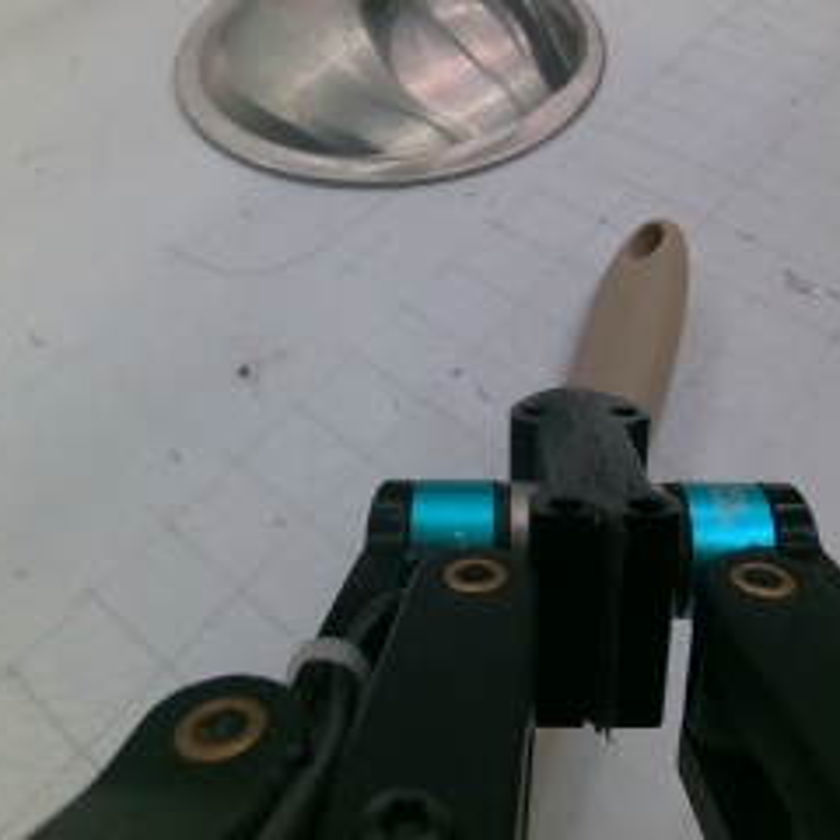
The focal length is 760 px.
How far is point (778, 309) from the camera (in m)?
0.199
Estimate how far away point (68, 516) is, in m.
0.167
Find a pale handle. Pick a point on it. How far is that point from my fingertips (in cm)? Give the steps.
Where the fingertips would meet: pixel (562, 469), depth ≈ 11.4 cm
Pale handle: pixel (635, 323), depth ≈ 16.7 cm
Forward = object depth - fingertip depth = 16.7 - 11.4 = 5.3 cm
Right of the fingertips ≈ 2.1 cm
Down from the fingertips ≈ -2.9 cm
Distance = sqrt(forward^2 + right^2 + down^2) = sqrt(5.3^2 + 2.1^2 + (-2.9)^2) = 6.4 cm
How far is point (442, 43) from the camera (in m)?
0.256
